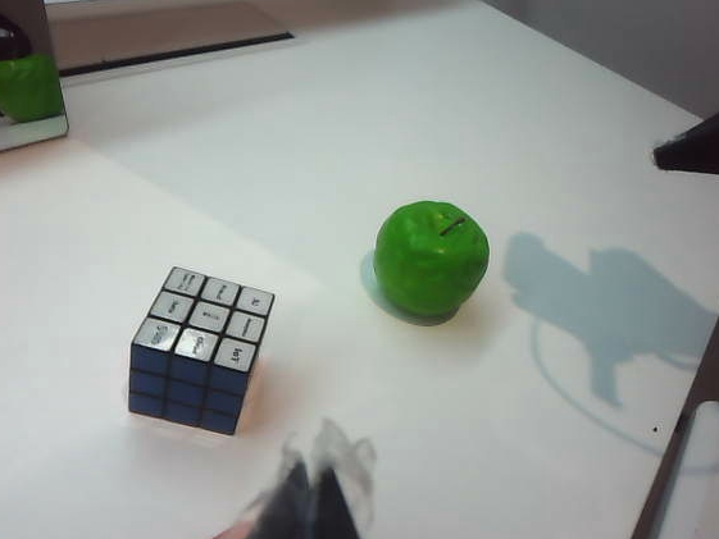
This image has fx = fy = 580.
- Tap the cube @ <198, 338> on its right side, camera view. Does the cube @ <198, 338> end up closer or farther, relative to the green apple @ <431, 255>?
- farther
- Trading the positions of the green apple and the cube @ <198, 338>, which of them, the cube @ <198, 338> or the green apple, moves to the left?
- the green apple
